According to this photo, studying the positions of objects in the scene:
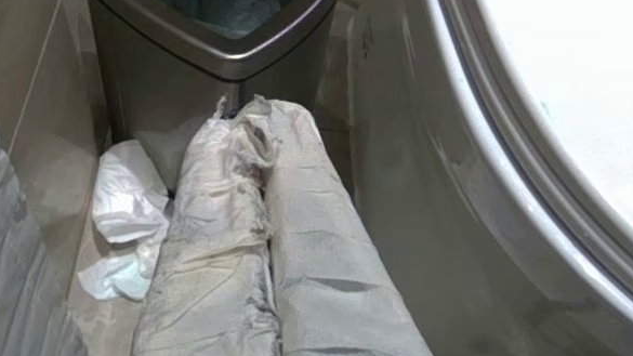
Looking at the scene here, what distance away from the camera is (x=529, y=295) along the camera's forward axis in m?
0.460

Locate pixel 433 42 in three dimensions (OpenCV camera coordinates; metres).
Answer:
(0.077, -0.092, 0.493)

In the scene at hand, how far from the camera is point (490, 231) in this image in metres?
0.454

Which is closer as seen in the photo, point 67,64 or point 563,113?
point 563,113

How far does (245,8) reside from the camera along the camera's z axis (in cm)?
77.0

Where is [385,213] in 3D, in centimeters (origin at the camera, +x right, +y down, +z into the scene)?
(6.4, 3.5, 70.1)

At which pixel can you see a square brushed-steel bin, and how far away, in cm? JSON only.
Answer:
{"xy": [207, 3], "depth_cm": 78.1}

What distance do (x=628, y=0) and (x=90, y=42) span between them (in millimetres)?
553

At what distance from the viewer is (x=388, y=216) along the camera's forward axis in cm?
69.3

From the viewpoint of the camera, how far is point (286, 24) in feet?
2.093

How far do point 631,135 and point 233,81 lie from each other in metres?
0.333

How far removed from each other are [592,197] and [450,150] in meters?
0.112

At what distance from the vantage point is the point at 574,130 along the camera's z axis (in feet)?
1.314

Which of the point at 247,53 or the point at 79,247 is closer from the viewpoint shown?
the point at 247,53

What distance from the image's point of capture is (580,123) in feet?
1.322

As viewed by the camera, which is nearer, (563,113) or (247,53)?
(563,113)

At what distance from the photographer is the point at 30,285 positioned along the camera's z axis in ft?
1.125

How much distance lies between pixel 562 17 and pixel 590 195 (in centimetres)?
12.0
